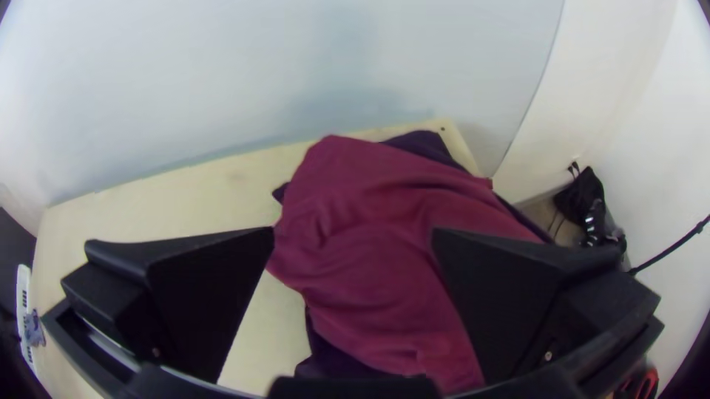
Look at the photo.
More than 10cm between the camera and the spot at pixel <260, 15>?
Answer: Yep.
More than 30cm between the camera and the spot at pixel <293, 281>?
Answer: Nope.
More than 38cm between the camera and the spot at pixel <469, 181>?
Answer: Nope.
